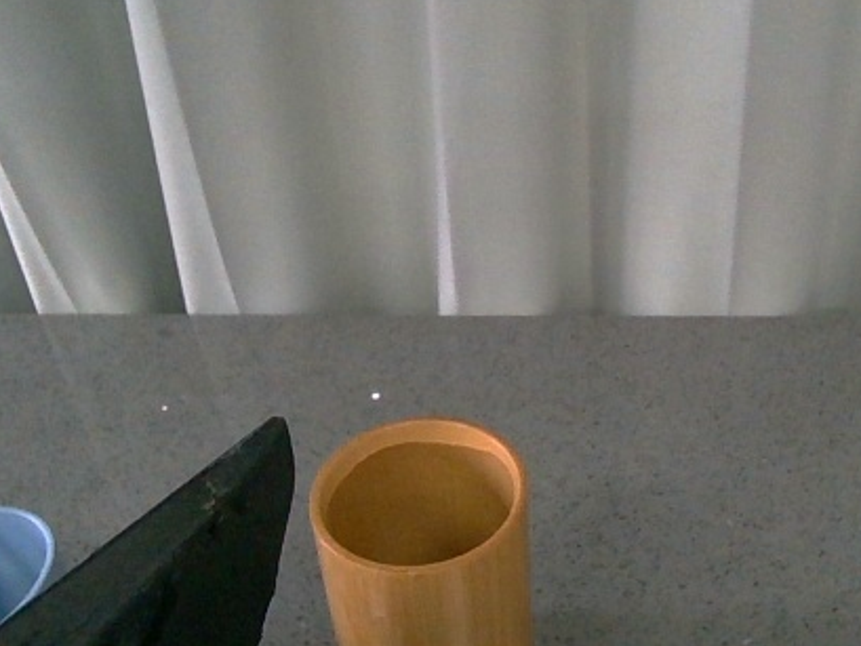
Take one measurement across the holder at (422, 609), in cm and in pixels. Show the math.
Physical size ≈ 7.6 cm
Edges: (324, 586), (529, 581)
Size in pixels = √((529 - 324)² + (586 - 581)²) = 205 px
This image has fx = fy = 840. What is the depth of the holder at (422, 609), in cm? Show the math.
Depth = focal length · physical size / size in pixels = 840 · 7.6 / 205 = 31.1 cm
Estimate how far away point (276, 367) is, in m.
0.595
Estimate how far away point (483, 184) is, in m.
0.597
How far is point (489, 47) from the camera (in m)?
0.547
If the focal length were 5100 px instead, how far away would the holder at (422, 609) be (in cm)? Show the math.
Depth = focal length · physical size / size in pixels = 5100 · 7.6 / 205 = 189.1 cm
